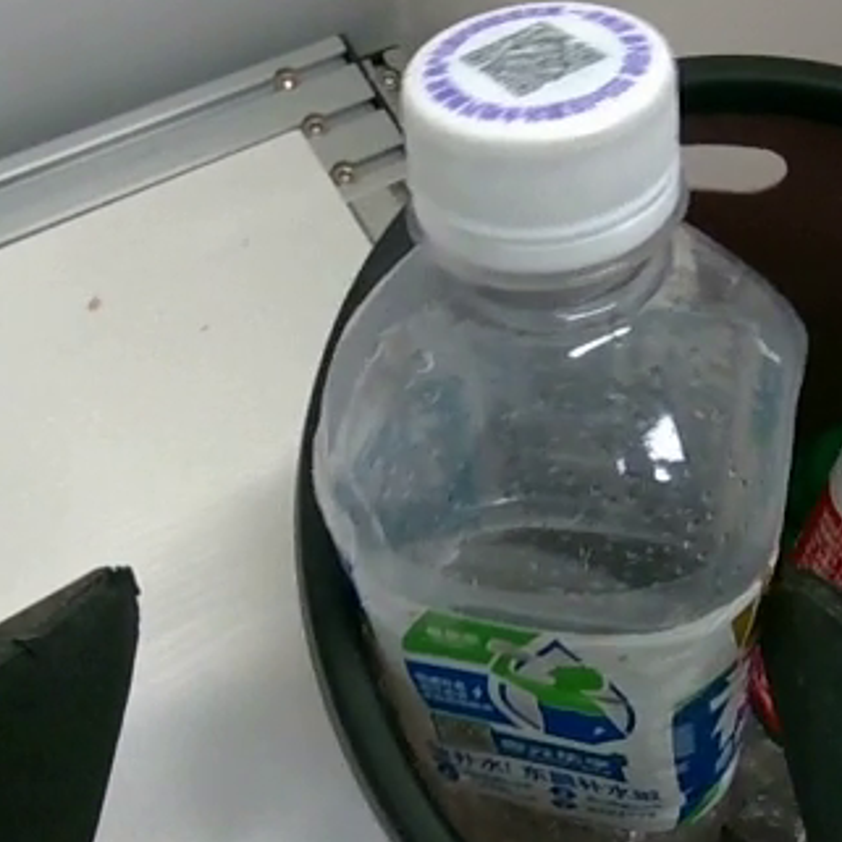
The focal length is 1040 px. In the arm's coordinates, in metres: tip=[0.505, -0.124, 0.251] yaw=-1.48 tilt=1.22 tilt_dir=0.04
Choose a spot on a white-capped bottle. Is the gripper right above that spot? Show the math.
White-capped bottle: at (554, 507)
Where the gripper would land: (448, 590)
Error right in the picture ≈ 0.014 m
Error up in the picture ≈ 0.009 m
Picture right, in the arm's axes = (cos(yaw), sin(yaw)) = (cos(-1.48), sin(-1.48)) = (0.091, -0.996)
Picture up, in the arm's axes = (-sin(yaw), cos(yaw)) = (0.996, 0.091)
Move = error right * picture right + error up * picture up = 0.014 * (0.091, -0.996) + 0.009 * (0.996, 0.091) = (0.010, -0.013) m
New position = tip + move = (0.505, -0.124) + (0.010, -0.013) = (0.515, -0.137) m
Length of the move = sqrt(0.010^2 + (-0.013)^2) = 0.016 m
Lined up (within 0.02 m)? 0.016 < 0.02, so yes
